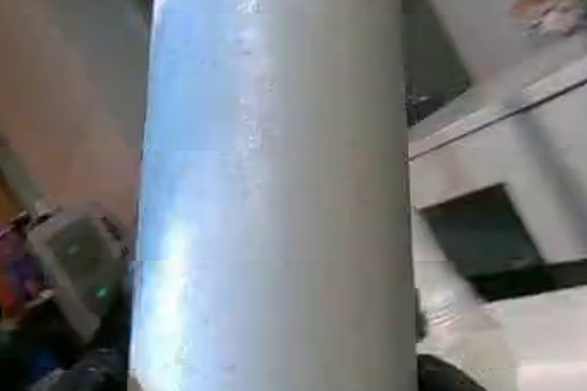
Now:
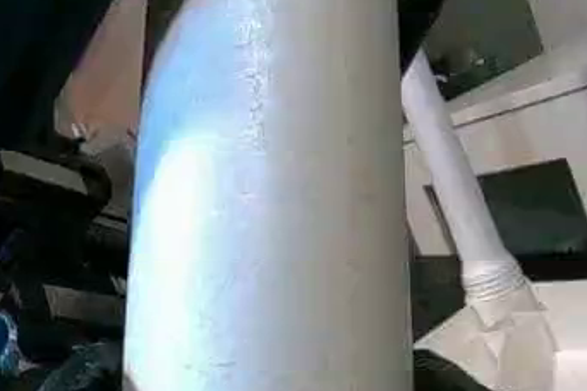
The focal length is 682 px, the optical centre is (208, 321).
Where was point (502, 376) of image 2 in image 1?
out of view
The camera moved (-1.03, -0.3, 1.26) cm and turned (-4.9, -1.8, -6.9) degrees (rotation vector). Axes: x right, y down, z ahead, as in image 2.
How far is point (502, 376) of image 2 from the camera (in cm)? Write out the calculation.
Match in image 1: out of view, so can't triangulate
Estimated depth ≈ 53.9 cm
